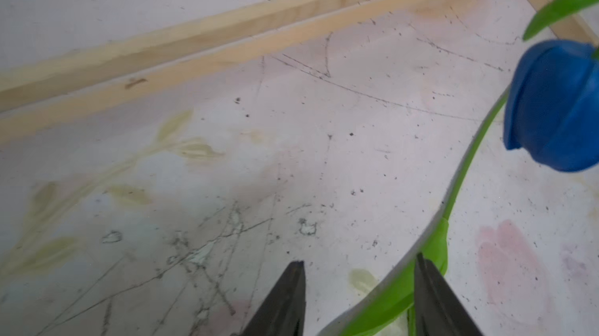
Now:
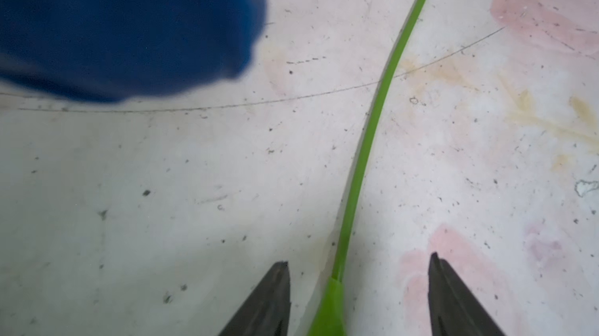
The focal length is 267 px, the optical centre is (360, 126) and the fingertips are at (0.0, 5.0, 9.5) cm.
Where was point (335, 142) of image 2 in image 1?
[452, 146]
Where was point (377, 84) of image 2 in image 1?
[481, 122]
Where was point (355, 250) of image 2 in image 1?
[455, 211]
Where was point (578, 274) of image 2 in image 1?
[596, 291]
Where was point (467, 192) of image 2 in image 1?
[527, 207]
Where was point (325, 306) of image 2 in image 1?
[437, 231]
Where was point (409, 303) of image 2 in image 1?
[481, 256]
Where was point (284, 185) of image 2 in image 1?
[420, 158]
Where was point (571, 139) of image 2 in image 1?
out of view
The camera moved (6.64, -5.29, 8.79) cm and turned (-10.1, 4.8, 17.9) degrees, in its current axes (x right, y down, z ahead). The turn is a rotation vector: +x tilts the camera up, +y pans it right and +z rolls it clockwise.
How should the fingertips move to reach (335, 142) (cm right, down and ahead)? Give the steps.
Match in image 1: (452, 146)
Lens distortion: small
Corrected for the turn = (452, 146) rotated by (10.1, -4.8, -17.9) degrees = (423, 74)
Parallax in x = 423 - 335 = 88 px
Pixels from centre = 423 - 360 = 63 px
Depth = (focal length * move right - pixels from centre * move ahead) / parallax = (267 * 6.64 - 63 * 8.79) / 88 = (1772.88 - 553.77) / 88 = 1219.11 / 88 = 13.9 cm
Right of the camera = (x - centre x) * depth / focal length = (335 - 360) * 13.9 / 267 = -1.3 cm
Down from the camera = (y - centre y) * depth / focal length = (142 - 126) * 13.9 / 267 = 0.8 cm
Offset = (right, down, depth) - fingertips = (-1.3, 0.8, 13.9) - (0.0, 5.0, 9.5) = (-1.3, -4.2, 4.4) cm
If I closed now, would that point be between the fingertips? no
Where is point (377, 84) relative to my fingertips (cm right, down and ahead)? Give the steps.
Match in image 1: (481, 122)
Lens distortion: small
Corrected for the turn = (481, 122) rotated by (10.1, -4.8, -17.9) degrees = (444, 42)
Parallax in x = 444 - 377 = 67 px
Pixels from centre = 444 - 360 = 84 px
Depth = (focal length * move right - pixels from centre * move ahead) / parallax = (267 * 6.64 - 84 * 8.79) / 67 = (1772.88 - 738.36) / 67 = 1034.52 / 67 = 15.4 cm
Right of the camera ≈ 1.0 cm
Down from the camera ≈ -2.2 cm
Offset = (right, down, depth) - fingertips = (1.0, -2.2, 15.4) - (0.0, 5.0, 9.5) = (1.0, -7.2, 5.9) cm
If I closed now, would that point be between the fingertips? no
